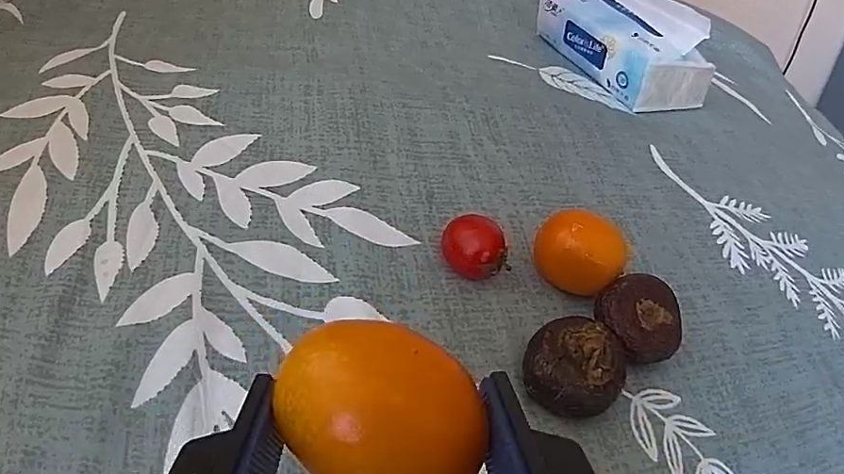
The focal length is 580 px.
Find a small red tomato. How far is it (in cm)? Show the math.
Location: (472, 241)
Endpoints: (440, 246), (506, 246)
Size in pixels = 506 - 440 = 66 px
Real size ≈ 2.8 cm
Distance = focal length · real size / size in pixels = 580 · 2.8 / 66 = 24.6 cm
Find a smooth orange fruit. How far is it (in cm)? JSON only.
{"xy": [373, 407], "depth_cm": 10.0}
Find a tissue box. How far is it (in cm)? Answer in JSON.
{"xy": [583, 24], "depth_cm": 40.0}
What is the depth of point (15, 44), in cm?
32.1
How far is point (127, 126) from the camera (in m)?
0.281
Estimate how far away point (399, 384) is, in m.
0.102
